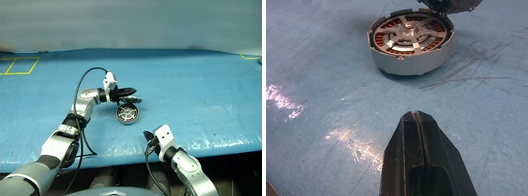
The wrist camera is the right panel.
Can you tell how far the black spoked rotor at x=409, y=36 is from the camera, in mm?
166mm
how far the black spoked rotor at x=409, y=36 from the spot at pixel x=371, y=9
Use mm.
167mm
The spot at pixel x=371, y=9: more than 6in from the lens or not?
yes
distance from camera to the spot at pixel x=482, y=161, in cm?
12.5cm
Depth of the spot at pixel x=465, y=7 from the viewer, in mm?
159mm
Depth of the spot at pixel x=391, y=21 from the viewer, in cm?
18.5cm
